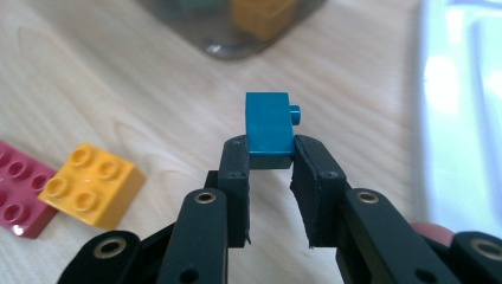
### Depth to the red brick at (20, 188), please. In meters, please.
Approximately 0.127 meters.

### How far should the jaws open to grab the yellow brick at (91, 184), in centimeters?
3.6 centimeters wide.

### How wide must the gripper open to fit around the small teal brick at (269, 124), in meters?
0.018 meters wide.

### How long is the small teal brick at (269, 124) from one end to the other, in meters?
That's around 0.034 meters.

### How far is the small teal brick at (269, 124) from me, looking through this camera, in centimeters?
I'd estimate 10.4 centimeters.

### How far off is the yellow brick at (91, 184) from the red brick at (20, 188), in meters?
That's roughly 0.042 meters.

